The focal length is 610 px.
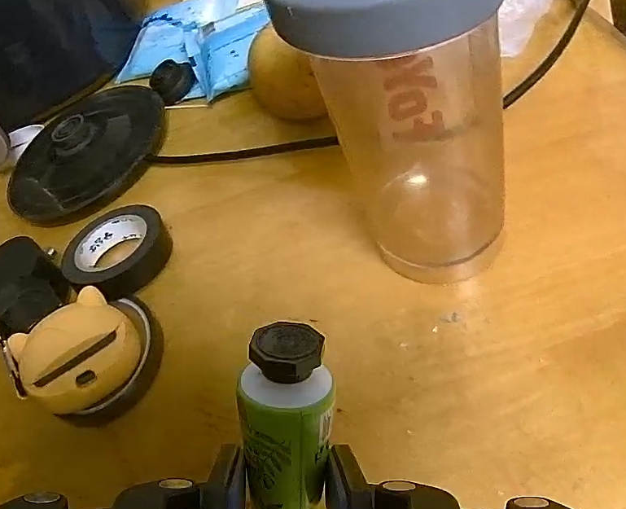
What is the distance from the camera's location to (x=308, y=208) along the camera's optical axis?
337mm

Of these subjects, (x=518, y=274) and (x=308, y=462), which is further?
(x=518, y=274)

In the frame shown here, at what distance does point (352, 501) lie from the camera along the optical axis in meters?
0.098

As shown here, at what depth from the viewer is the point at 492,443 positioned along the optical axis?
233 millimetres

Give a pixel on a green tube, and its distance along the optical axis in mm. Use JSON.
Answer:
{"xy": [288, 430], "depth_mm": 105}

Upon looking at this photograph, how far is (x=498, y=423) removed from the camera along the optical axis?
0.238 metres

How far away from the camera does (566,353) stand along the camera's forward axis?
0.249 meters

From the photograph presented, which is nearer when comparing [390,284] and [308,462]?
[308,462]

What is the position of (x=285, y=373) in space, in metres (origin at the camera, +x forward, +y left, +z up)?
(0.103, 0.005, -0.020)

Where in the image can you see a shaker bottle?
(414,72)

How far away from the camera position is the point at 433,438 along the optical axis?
0.790 feet

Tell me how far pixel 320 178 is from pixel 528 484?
20.4cm

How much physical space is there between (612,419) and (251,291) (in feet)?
0.607

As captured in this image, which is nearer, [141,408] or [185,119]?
[141,408]

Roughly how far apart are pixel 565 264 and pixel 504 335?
0.050 metres

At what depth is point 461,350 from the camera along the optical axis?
26.3cm

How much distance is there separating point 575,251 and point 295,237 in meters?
0.146

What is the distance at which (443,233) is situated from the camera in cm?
25.7

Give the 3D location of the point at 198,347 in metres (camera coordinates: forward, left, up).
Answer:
(0.297, 0.057, -0.046)
